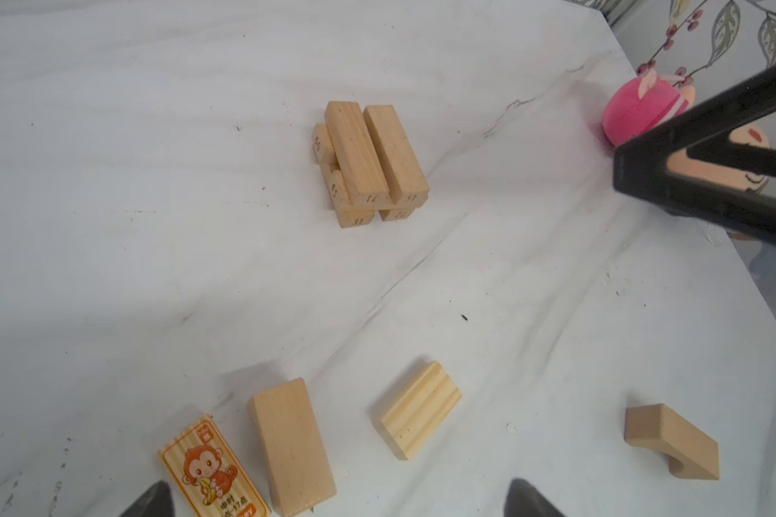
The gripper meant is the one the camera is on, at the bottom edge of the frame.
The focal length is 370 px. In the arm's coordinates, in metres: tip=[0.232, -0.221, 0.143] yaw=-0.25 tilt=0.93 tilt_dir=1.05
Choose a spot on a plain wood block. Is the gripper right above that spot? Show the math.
Plain wood block: pixel (300, 472)
Where the gripper would land: (265, 487)
Error right in the image ≈ 0.016 m
Error up in the image ≈ 0.006 m
Image right, in the arm's axes = (cos(yaw), sin(yaw)) = (cos(-0.25), sin(-0.25)) = (0.969, -0.247)
Image up, in the arm's axes = (-sin(yaw), cos(yaw)) = (0.247, 0.969)
Move = error right × image right + error up × image up = 0.016 × (0.969, -0.247) + 0.006 × (0.247, 0.969) = (0.017, 0.002) m
New position = tip + move = (0.232, -0.221) + (0.017, 0.002) = (0.249, -0.219) m
Distance to move = √(0.017² + 0.002²) = 0.017 m
Lined up (within 0.02 m)? 0.017 < 0.02, so yes
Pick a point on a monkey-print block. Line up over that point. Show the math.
Monkey-print block: pixel (204, 467)
Where the gripper would land: (265, 487)
Error right in the image ≈ -0.030 m
Error up in the image ≈ 0.009 m
Image right, in the arm's axes = (cos(yaw), sin(yaw)) = (cos(-0.25), sin(-0.25)) = (0.969, -0.247)
Image up, in the arm's axes = (-sin(yaw), cos(yaw)) = (0.247, 0.969)
Move = error right × image right + error up × image up = -0.030 × (0.969, -0.247) + 0.009 × (0.247, 0.969) = (-0.027, 0.016) m
New position = tip + move = (0.232, -0.221) + (-0.027, 0.016) = (0.205, -0.205) m
Distance to move = √((-0.027)² + 0.016²) = 0.031 m
Lined up to begin with (within 0.02 m)? 0.031 ≥ 0.02, so no
